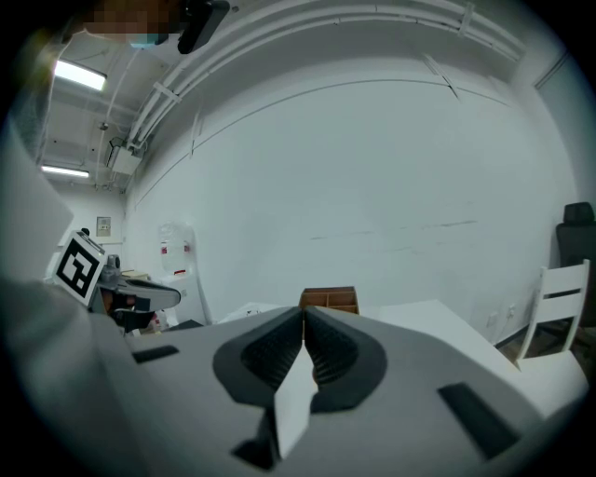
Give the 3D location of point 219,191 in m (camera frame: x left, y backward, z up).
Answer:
(0.632, -0.966, 0.361)

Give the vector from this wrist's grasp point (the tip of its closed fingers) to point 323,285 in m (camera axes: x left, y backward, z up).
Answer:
(-0.128, -0.635, -0.205)

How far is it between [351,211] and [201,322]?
4.968 feet

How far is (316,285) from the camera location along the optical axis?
0.754 meters

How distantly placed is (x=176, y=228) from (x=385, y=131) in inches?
65.04

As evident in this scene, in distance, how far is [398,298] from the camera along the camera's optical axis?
0.620 m

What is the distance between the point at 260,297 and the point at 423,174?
120.1 cm

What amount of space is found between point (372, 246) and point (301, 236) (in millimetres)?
375

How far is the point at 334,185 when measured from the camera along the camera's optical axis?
712 mm

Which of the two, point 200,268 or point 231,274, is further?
point 200,268

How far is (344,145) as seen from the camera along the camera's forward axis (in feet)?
2.260

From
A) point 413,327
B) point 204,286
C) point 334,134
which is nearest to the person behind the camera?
point 413,327

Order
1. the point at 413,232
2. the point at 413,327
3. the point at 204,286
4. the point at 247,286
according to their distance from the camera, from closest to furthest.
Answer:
the point at 413,327, the point at 413,232, the point at 247,286, the point at 204,286

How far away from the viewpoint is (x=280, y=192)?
2.641 ft

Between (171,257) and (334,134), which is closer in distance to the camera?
(334,134)

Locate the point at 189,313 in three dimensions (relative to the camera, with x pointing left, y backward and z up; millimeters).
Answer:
(956, -933, -643)

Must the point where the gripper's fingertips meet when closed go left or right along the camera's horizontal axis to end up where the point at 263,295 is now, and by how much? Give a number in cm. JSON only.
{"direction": "left", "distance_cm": 24.1}

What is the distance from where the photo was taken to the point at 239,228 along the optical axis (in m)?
0.902

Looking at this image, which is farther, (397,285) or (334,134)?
(334,134)

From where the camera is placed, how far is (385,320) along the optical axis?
39.8 cm

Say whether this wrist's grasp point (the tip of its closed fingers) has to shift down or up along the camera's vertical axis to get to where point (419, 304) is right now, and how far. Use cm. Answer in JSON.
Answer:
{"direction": "down", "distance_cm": 20.6}

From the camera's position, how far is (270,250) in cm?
83.2

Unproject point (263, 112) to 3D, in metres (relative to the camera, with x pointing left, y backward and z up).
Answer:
(0.295, -0.849, 0.970)

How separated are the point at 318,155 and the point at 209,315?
1.523 metres

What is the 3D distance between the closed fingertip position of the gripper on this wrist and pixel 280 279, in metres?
0.745

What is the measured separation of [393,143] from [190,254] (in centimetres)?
170.0

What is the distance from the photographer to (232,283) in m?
0.937
